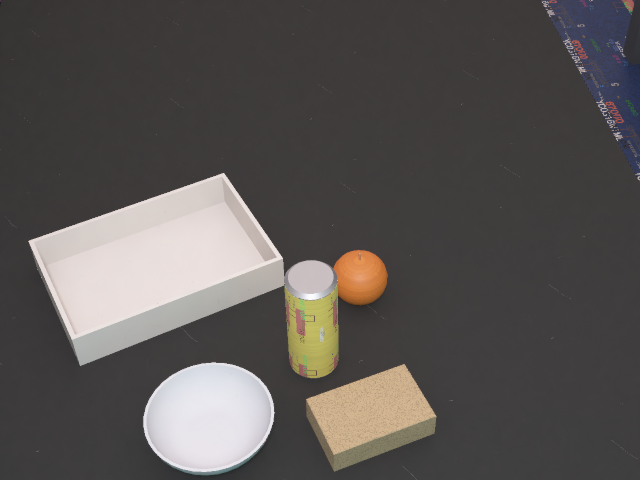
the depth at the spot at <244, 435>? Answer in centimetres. 99.4
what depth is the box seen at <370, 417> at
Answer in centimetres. 97.4
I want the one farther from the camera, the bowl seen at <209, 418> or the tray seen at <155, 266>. tray
